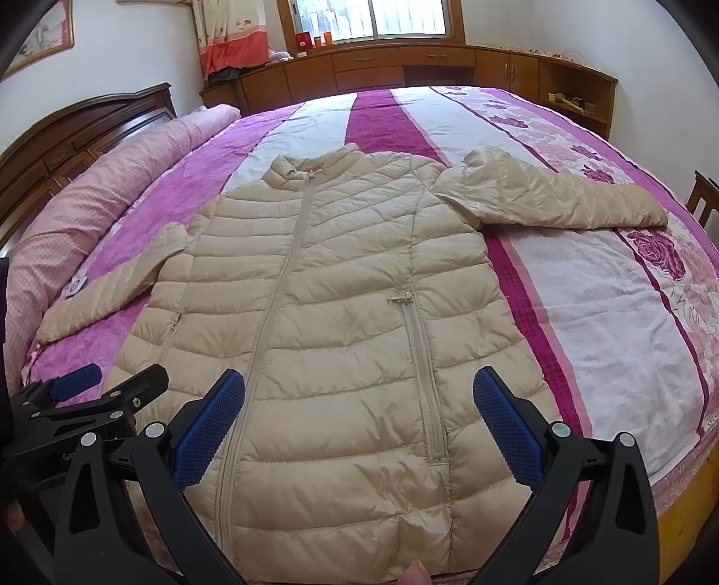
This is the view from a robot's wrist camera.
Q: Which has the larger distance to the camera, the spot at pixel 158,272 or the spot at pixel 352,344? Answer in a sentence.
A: The spot at pixel 158,272 lies farther out.
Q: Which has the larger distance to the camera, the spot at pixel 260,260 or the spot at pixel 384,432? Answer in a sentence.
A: The spot at pixel 260,260 lies farther out.
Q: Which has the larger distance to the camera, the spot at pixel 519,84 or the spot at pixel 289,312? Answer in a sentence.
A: The spot at pixel 519,84 lies farther out.
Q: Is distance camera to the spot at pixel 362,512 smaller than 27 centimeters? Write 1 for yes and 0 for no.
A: 1
